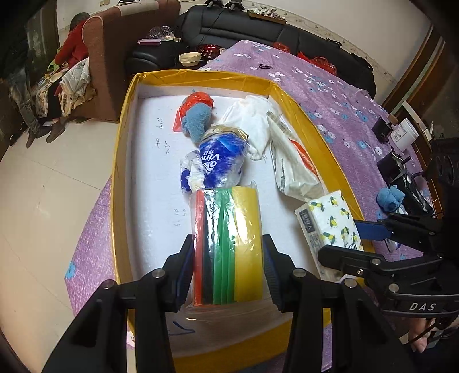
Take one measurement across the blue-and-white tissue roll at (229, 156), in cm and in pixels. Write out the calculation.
True span ≈ 4.1 cm
Opposite edges: (200, 156), (245, 156)
Span in pixels = 245 − 200 = 45 px
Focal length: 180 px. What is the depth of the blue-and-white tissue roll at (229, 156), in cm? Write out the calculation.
Distance from the camera = focal length × true span / span in pixels = 180 × 4.1 / 45 = 16.4 cm
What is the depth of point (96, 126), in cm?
109.3
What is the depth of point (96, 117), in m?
1.080
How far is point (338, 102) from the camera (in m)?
0.387
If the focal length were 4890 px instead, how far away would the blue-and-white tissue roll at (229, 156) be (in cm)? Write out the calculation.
Distance from the camera = focal length × true span / span in pixels = 4890 × 4.1 / 45 = 445.5 cm
